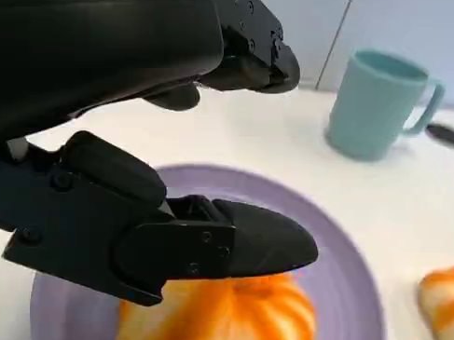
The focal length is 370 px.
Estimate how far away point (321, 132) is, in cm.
41.6
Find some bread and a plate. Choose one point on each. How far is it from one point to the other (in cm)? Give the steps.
Bread: at (224, 336), depth ≈ 16.4 cm
Plate: at (351, 278), depth ≈ 23.9 cm
Gap in the image plane ≈ 8.3 cm
Depth gap = 23.9 − 16.4 = 7.5 cm
Total distance = √(gap in the image plane² + depth gap²) = √(8.3² + 7.5²) = 11.2 cm
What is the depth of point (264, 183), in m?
0.286
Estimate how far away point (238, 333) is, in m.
0.167
